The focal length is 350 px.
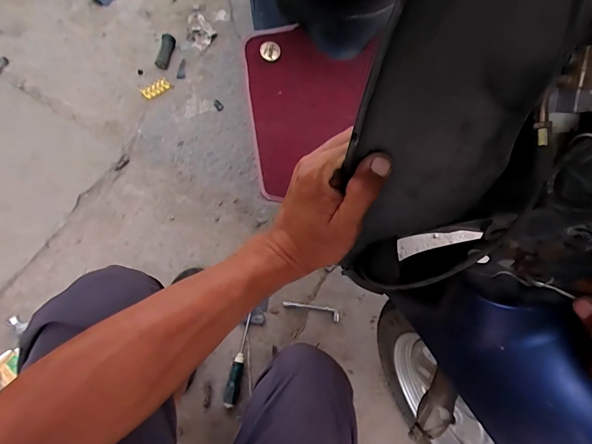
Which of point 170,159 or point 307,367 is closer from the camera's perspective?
point 307,367

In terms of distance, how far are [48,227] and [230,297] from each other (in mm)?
854

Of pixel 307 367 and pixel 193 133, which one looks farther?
pixel 193 133

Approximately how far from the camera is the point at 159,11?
3.940 feet

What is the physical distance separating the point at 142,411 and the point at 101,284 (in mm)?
134

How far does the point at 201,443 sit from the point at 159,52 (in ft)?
3.529

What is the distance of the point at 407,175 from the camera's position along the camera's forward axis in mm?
269

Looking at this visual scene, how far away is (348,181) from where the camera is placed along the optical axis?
261 millimetres

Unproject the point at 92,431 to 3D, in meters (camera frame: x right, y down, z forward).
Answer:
(-0.142, 0.145, 0.246)

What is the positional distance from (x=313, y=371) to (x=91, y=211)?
0.708 m

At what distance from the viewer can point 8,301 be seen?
81.0cm

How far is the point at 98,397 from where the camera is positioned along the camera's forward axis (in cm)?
24.8

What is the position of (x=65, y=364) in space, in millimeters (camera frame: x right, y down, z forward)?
(-161, 100, 248)

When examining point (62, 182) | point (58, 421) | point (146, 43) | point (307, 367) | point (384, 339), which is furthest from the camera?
point (146, 43)

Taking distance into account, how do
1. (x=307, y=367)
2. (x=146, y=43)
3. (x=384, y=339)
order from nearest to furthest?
1. (x=307, y=367)
2. (x=384, y=339)
3. (x=146, y=43)

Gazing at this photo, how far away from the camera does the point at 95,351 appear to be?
25.6 cm

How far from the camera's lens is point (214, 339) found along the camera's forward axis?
0.296 meters

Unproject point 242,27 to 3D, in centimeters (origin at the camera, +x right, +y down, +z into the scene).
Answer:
(-18.1, -66.3, 120.5)

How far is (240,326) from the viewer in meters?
0.810

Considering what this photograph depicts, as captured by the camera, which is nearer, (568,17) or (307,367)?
(568,17)

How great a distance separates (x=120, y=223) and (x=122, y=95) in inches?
15.83

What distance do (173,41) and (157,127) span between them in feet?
1.069

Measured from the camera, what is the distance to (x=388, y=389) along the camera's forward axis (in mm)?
760
